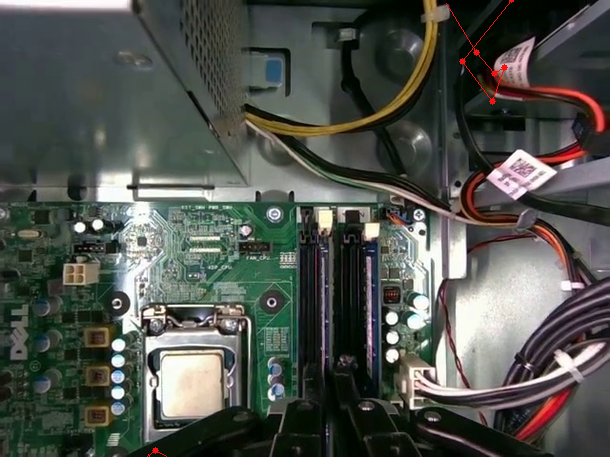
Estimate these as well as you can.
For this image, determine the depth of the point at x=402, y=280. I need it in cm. 18.9
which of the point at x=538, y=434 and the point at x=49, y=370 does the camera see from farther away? point at x=49, y=370
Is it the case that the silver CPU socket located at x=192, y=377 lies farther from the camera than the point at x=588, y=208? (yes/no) yes
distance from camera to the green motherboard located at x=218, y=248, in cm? 18.6
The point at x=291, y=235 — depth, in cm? 18.8
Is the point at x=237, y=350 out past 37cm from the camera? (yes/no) no
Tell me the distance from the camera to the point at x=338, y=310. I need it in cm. 17.8
